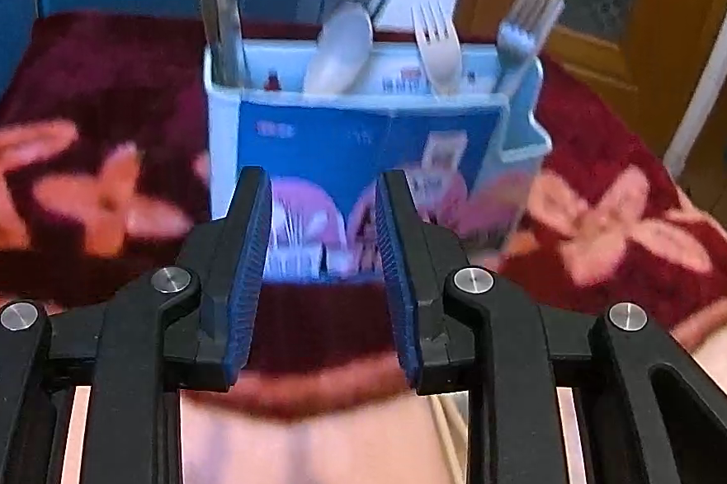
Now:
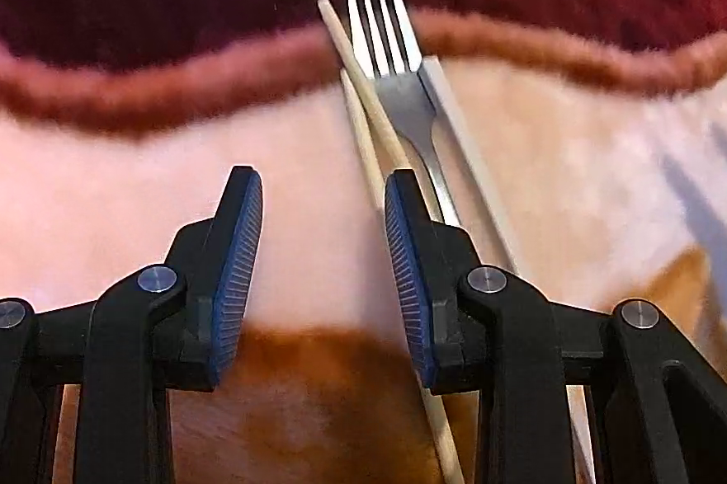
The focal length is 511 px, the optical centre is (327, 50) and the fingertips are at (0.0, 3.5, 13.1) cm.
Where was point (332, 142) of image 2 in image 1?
[421, 430]
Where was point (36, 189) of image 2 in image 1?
[215, 453]
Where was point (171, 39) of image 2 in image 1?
[307, 356]
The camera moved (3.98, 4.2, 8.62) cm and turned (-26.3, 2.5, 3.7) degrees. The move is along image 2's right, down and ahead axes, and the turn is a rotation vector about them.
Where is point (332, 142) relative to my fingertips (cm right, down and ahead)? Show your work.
Same point in image 1: (421, 430)
Lens distortion: too large to triangulate
Depth by eye ≈ 15.5 cm
Right of the camera = (x − centre x) × depth ÷ focal length = (332 − 327) × 15.5 ÷ 511 = 0.2 cm
Down from the camera = (y − centre y) × depth ÷ focal length = (142 − 50) × 15.5 ÷ 511 = 2.8 cm
Offset = (right, down, depth) − fingertips = (0.2, 2.8, 15.5) − (0.0, 3.5, 13.1) = (0.2, -0.7, 2.4) cm
Would the fingertips close on that exact spot? no
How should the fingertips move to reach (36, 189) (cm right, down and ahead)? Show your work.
Same point in image 1: (215, 453)
Lens distortion: too large to triangulate
Depth by eye ≈ 13.2 cm
Right of the camera ≈ -8.8 cm
Down from the camera ≈ 4.2 cm
Offset = (right, down, depth) − fingertips = (-8.8, 4.2, 13.2) − (0.0, 3.5, 13.1) = (-8.8, 0.7, 0.1) cm
Would the fingertips close on that exact spot? no
